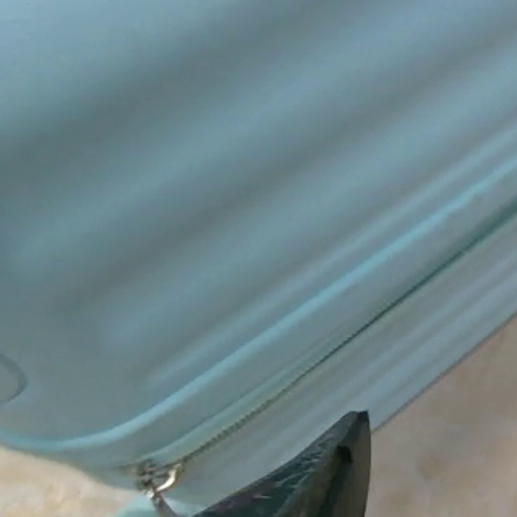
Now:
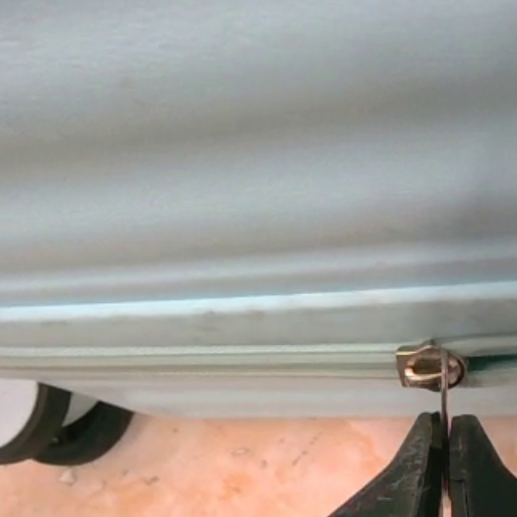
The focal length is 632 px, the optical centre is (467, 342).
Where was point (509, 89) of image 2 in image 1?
out of view
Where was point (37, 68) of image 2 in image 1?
out of view
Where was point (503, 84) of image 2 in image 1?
out of view
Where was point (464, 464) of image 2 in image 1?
on the gripper
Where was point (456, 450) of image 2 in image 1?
on the gripper
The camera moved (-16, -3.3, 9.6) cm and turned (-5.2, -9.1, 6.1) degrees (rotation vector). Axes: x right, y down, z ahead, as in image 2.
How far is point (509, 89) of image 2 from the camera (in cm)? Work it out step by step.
Match in image 1: out of view, so can't triangulate
Depth ≈ 8.5 cm
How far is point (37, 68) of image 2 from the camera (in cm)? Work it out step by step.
Match in image 1: out of view, so can't triangulate
Depth ≈ 8.7 cm
